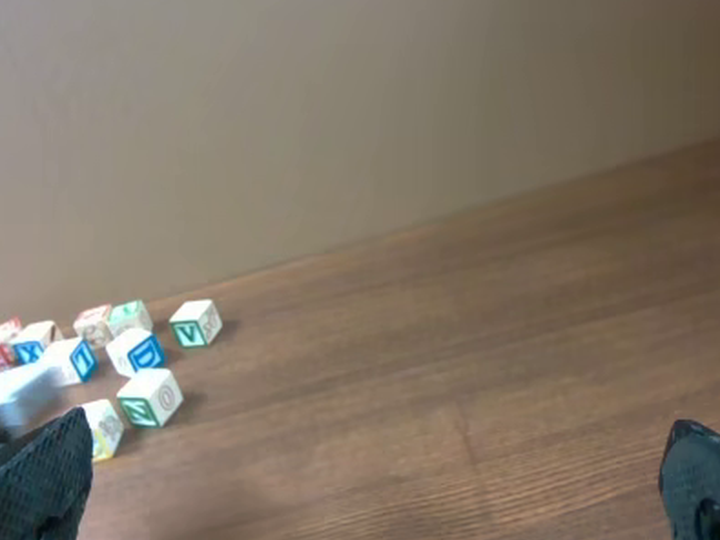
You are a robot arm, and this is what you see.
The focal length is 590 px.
Along the viewing direction, how far away is the pale cube near x=133, y=351?
Answer: 48.8 cm
Would you need to slide right to line up with the pale cube near x=133, y=351? Write 1 for yes and 0 for no.
Answer: 0
